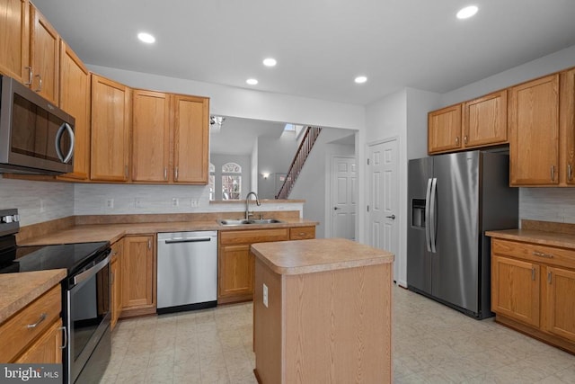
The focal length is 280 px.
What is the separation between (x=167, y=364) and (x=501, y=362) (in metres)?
2.56

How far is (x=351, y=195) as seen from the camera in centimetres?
641

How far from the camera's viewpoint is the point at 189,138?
3.26 metres

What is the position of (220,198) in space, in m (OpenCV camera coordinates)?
(-2.53, 0.24, 10.46)

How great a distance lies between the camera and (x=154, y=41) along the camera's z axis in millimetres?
2666

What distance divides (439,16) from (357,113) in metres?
2.28

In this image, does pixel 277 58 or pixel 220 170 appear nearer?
pixel 277 58

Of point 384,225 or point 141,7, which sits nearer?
point 141,7

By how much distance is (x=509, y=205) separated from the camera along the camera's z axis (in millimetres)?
3070

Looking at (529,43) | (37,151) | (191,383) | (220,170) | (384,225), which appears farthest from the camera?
(220,170)

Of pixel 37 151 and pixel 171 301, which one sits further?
pixel 171 301

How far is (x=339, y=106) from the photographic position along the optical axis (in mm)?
4426

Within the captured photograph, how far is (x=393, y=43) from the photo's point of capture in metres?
2.70

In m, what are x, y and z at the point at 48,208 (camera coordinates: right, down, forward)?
(-2.17, 0.15, 2.51)

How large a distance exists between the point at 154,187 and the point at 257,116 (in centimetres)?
166

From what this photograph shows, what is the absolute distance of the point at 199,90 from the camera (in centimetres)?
360

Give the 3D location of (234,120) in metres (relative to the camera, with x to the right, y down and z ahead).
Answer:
(-1.51, -2.06, 7.95)

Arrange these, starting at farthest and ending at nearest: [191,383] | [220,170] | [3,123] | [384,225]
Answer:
[220,170], [384,225], [191,383], [3,123]

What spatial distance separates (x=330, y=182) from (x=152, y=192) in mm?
3836

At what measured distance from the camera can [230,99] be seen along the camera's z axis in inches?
148

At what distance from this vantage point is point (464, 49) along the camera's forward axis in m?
2.78

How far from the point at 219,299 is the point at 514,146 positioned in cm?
358

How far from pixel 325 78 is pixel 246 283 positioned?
8.85ft
